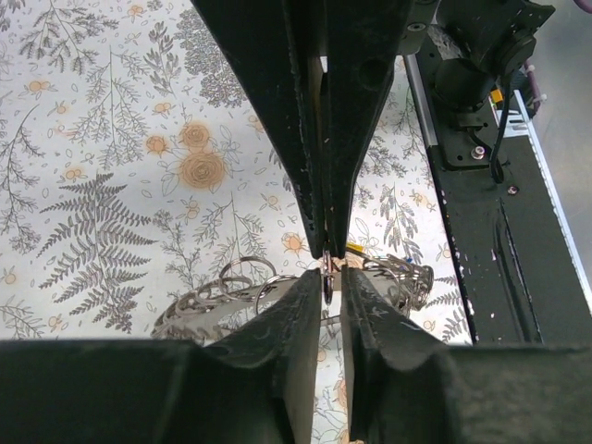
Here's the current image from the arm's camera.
The 3D distance between the surface at x=273, y=239 and the surface at x=541, y=298 comes to 262mm.
Given the surface at x=474, y=367 and the surface at x=80, y=257, the farther one from the lens is the surface at x=80, y=257.
Measured from the camera, the surface at x=541, y=298 is 357mm away.
From where the picture was taken, the surface at x=129, y=173 is about 405mm away.
The z-distance from the camera to the surface at x=178, y=275 is 367mm.
